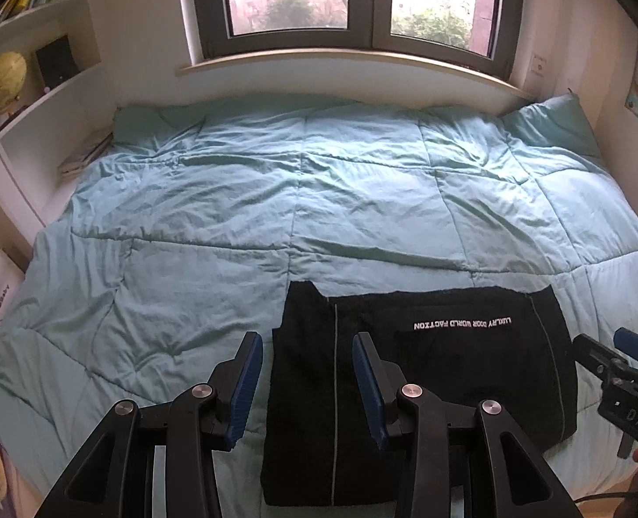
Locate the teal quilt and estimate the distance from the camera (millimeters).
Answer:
[271, 196], 596 millimeters

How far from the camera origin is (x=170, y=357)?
0.382 metres

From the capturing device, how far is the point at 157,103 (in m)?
0.738

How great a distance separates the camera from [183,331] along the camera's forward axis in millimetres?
414

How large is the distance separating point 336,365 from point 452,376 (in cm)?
16.4

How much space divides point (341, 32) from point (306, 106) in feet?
1.028

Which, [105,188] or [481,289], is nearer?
[481,289]

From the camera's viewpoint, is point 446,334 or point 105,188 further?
point 105,188

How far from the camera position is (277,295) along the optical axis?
1.502ft

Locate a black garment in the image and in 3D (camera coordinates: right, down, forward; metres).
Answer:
(425, 363), at (0.146, 0.141, 0.327)

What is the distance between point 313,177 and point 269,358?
16.92 inches

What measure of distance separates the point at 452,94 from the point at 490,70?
0.256 m

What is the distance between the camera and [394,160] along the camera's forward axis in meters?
0.668

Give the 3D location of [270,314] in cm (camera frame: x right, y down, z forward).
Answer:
(-7.9, 9.1, 43.4)

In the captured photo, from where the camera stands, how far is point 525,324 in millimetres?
353

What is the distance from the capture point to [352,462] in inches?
10.49

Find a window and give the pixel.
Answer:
(359, 7)

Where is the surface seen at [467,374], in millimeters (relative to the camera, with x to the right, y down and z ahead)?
(208, 160, 311)

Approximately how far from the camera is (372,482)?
0.811 feet

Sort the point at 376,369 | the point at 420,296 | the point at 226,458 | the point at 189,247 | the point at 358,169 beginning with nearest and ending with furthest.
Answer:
the point at 376,369 → the point at 226,458 → the point at 420,296 → the point at 189,247 → the point at 358,169
